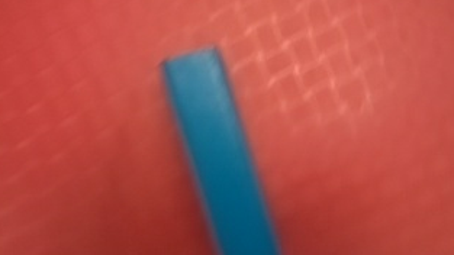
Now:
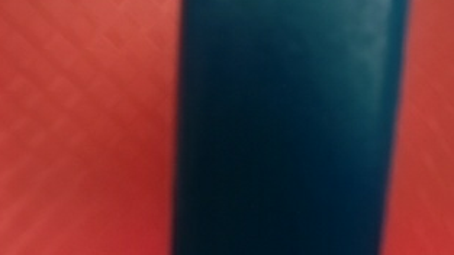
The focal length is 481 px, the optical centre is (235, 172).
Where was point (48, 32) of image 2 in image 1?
[153, 140]
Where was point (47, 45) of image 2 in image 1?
[148, 150]
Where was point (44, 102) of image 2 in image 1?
[131, 193]
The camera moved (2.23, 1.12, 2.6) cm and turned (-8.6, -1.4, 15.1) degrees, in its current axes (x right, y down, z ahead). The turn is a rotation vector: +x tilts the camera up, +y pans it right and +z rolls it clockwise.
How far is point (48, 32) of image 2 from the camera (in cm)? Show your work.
In image 1: (153, 140)
Lens distortion: small
With the camera's turn undone = (153, 140) rotated by (8.6, 1.4, -15.1) degrees = (148, 89)
Shift in x = 148 - 48 = 100 px
Pixels from centre = 148 - 235 = -87 px
Depth = (focal length · move right - pixels from centre · move ahead) / shift = (481 · 2.23 - (-87) · 2.6) / 100 = (1072.63 - (-226.2)) / 100 = 1298.83 / 100 = 13.0 cm
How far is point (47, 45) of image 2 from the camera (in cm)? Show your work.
In image 1: (148, 150)
Lens distortion: small
With the camera's turn undone = (148, 150) rotated by (8.6, 1.4, -15.1) degrees = (147, 100)
Shift in x = 147 - 47 = 100 px
Pixels from centre = 147 - 235 = -88 px
Depth = (focal length · move right - pixels from centre · move ahead) / shift = (481 · 2.23 - (-88) · 2.6) / 100 = (1072.63 - (-228.8)) / 100 = 1301.43 / 100 = 13.0 cm
